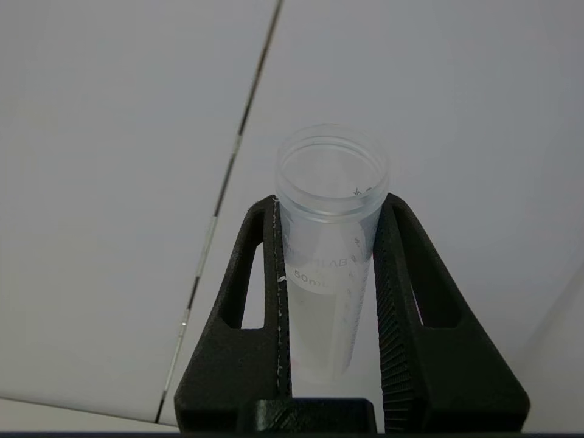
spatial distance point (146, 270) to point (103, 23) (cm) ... 21.5
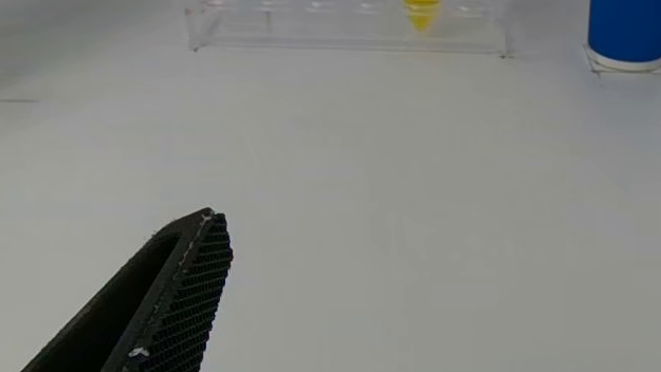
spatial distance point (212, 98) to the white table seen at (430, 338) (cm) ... 25.6
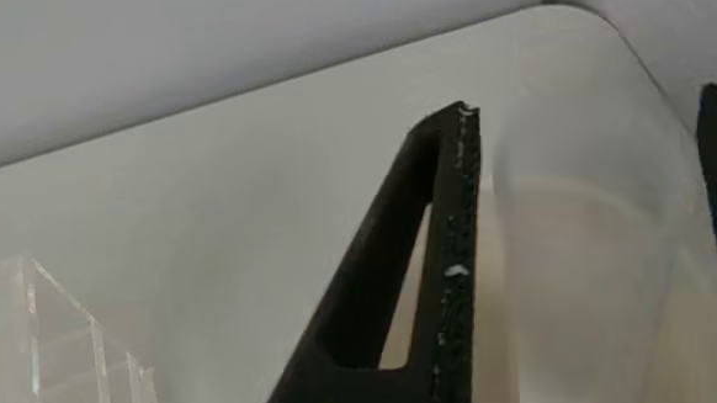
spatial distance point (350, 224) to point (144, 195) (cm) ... 7.5
